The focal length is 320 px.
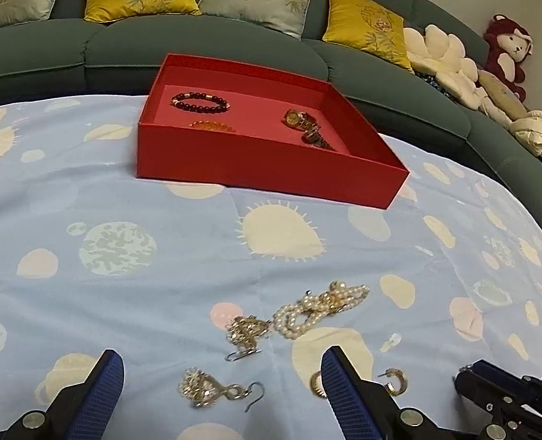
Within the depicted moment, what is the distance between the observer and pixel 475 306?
0.253 metres

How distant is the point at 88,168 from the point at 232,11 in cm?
112.5

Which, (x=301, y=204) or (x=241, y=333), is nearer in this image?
(x=241, y=333)

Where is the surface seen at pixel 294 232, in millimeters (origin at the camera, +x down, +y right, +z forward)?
(10, 18, 246)

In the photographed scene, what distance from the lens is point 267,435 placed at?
5.18 inches

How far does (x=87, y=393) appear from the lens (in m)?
0.074

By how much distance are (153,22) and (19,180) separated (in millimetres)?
891

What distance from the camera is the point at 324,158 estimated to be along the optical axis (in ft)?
0.857

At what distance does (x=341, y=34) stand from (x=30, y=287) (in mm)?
1377

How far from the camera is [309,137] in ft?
1.218

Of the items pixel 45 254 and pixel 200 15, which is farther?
pixel 200 15

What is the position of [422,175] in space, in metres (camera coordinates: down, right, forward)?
(-0.068, 0.216, 0.419)

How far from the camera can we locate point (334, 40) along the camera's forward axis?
1.170 m

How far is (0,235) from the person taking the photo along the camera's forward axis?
0.167 metres

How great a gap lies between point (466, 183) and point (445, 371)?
1.283ft

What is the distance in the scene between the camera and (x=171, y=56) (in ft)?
1.262

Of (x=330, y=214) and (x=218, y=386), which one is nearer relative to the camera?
(x=218, y=386)
